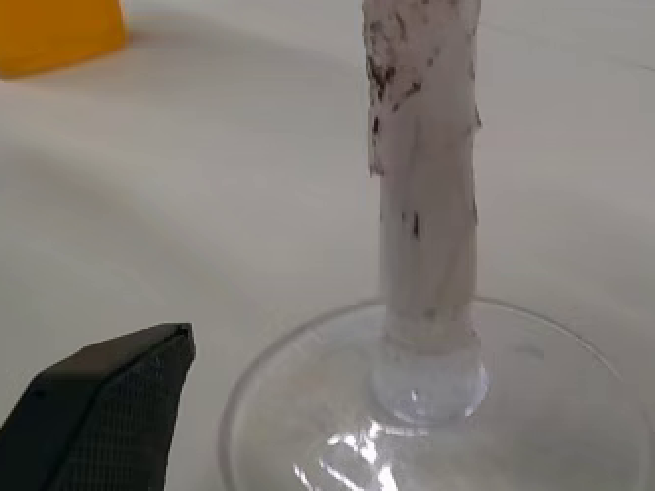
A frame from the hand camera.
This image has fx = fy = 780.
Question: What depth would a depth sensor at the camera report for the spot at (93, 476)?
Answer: Its depth is about 7.0 centimetres.

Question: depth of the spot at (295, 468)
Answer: That's 12.9 centimetres.

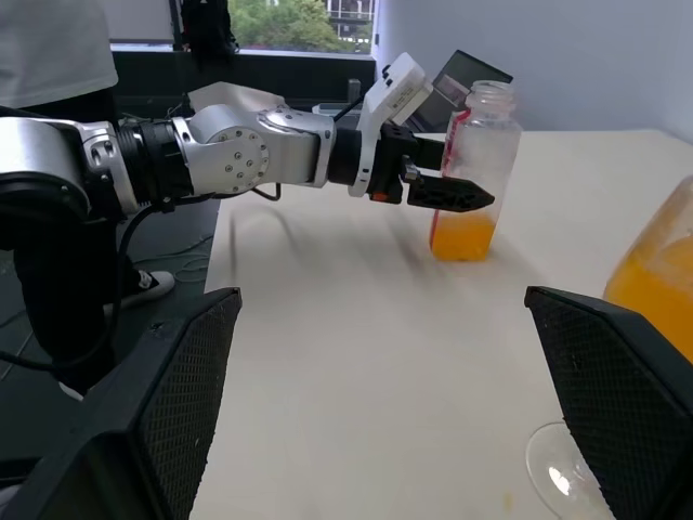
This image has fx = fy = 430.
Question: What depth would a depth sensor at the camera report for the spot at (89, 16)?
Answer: Its depth is about 84.0 centimetres.

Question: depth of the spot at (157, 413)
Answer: That's 6.1 centimetres.

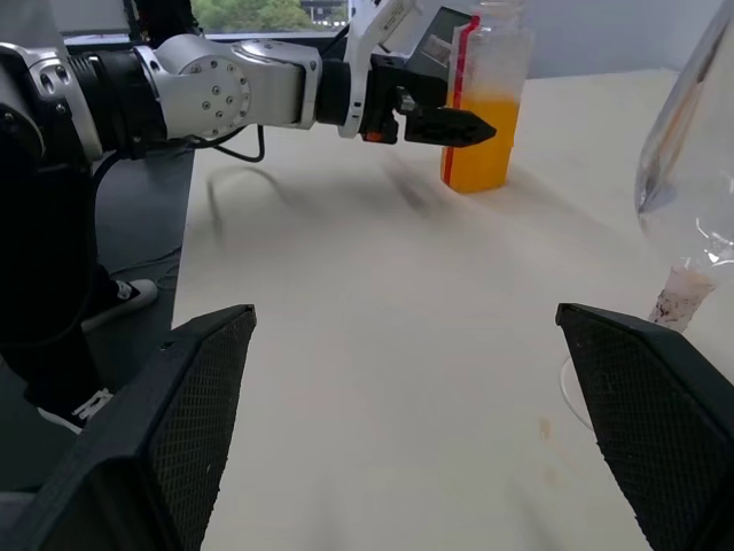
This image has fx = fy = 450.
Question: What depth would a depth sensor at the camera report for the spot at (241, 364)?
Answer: Its depth is about 9.5 centimetres.

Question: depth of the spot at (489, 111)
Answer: That's 38.4 centimetres.

